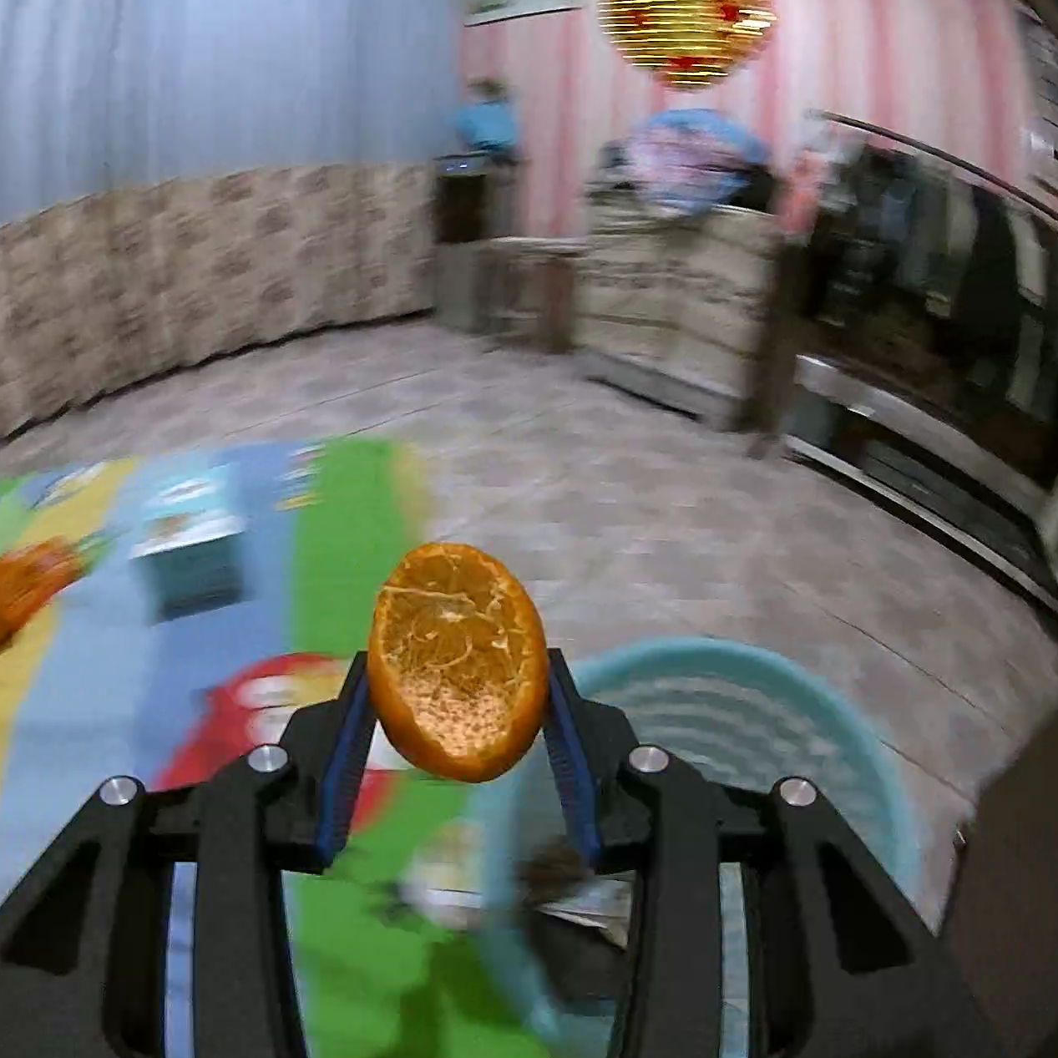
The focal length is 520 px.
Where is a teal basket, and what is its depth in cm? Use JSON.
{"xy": [830, 716], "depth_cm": 24.0}
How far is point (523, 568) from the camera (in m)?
1.108
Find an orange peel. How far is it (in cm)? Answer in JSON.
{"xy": [456, 659], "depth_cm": 9.8}
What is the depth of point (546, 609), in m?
1.009
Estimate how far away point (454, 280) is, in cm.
261.4
